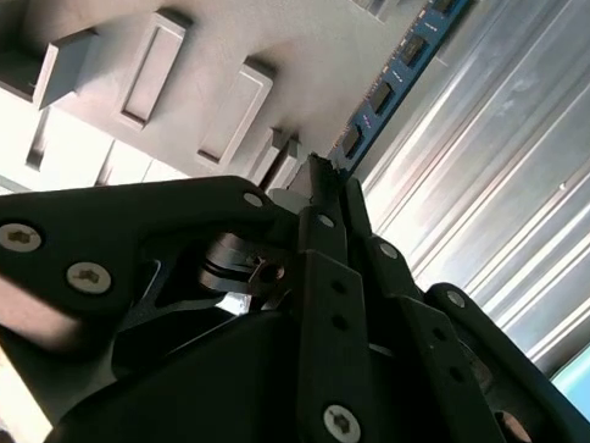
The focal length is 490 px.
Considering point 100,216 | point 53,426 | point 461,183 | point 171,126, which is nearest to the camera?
point 53,426

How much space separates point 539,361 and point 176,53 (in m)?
0.321

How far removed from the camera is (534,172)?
0.279 metres

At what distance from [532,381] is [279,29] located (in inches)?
7.60

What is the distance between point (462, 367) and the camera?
0.089 metres

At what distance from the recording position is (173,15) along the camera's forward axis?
0.764 ft

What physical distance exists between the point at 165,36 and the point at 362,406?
20.8 cm

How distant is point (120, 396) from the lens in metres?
0.063

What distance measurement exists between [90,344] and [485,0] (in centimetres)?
21.1

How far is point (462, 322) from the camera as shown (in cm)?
11.5

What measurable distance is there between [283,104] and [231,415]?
0.207 m

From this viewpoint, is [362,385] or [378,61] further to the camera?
[378,61]

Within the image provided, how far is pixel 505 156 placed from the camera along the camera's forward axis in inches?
10.81

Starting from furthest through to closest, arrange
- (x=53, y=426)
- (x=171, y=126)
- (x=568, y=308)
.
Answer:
(x=568, y=308) → (x=171, y=126) → (x=53, y=426)

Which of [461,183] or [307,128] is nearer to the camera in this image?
[307,128]

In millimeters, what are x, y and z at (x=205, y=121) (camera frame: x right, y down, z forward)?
(-48, -53, 258)

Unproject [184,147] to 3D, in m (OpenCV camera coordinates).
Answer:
(-0.061, -0.041, 0.266)

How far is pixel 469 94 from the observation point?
257mm

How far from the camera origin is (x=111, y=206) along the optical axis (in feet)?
0.301

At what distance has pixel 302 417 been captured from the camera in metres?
0.065

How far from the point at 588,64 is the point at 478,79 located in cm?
5.6

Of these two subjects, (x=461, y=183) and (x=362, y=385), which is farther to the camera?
(x=461, y=183)

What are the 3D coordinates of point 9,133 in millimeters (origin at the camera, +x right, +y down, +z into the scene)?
(-162, -50, 271)
